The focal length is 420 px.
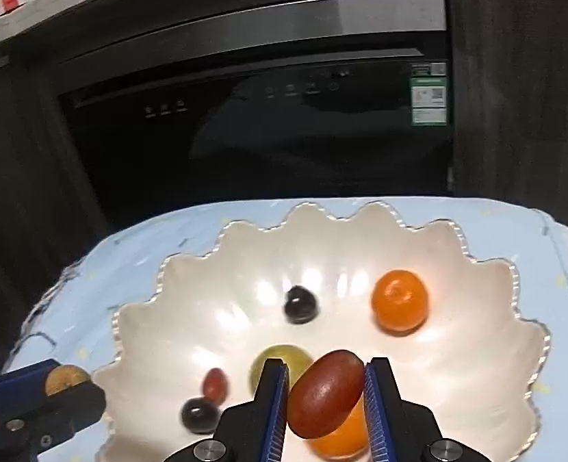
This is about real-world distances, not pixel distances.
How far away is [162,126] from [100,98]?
4.54 inches

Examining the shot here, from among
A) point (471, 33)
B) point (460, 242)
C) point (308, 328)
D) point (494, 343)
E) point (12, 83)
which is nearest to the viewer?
point (494, 343)

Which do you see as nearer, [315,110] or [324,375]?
[324,375]

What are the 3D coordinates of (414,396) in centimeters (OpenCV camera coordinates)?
(8.5, 10.9, 25.5)

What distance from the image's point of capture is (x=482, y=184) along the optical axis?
20.98 inches

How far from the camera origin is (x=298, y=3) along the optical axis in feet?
1.47

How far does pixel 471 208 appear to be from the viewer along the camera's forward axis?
40.9cm

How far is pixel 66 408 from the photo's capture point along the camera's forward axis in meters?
0.13

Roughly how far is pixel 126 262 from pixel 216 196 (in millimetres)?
223

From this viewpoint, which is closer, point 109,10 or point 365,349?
point 365,349

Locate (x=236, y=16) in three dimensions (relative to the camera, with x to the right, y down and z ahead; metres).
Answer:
(-0.063, -0.263, 0.471)

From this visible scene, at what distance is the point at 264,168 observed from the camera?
1.970 ft

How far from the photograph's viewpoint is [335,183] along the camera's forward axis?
592 mm

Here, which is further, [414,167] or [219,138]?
[219,138]

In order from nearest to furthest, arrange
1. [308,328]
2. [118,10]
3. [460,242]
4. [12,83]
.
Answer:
1. [460,242]
2. [308,328]
3. [118,10]
4. [12,83]

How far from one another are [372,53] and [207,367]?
1.280 ft

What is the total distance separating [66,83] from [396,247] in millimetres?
556

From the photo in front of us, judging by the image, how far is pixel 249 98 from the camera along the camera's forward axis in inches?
21.24

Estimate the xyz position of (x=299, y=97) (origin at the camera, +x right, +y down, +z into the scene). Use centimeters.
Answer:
(1.7, -17.1, 52.5)

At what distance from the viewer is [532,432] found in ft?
0.51

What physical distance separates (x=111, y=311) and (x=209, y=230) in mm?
147

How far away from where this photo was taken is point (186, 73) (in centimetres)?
53.7

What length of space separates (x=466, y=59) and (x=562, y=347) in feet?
1.14
